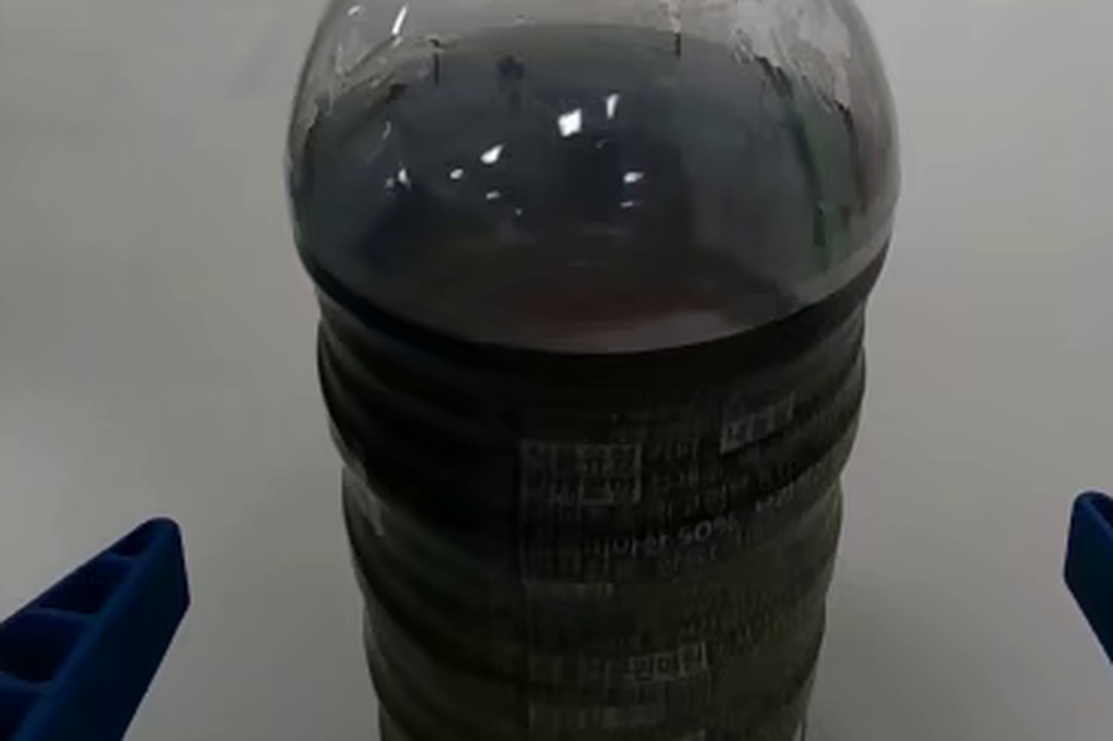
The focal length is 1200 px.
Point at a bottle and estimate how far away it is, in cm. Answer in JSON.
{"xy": [594, 207], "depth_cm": 10.9}
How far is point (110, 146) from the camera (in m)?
0.364
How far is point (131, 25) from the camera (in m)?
0.433
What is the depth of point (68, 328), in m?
0.292
